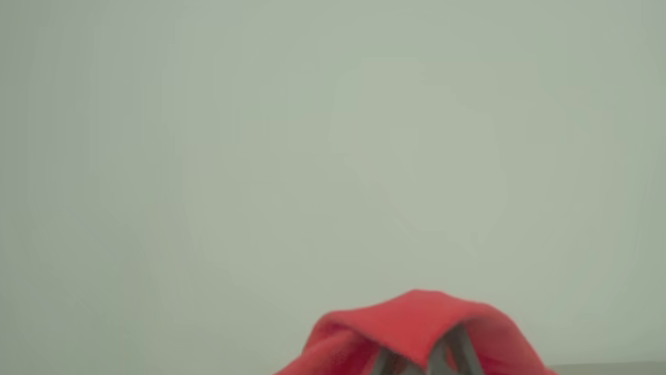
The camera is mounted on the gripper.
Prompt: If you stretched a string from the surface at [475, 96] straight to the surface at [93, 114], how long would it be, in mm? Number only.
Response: 572

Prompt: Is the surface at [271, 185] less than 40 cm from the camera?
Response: No.

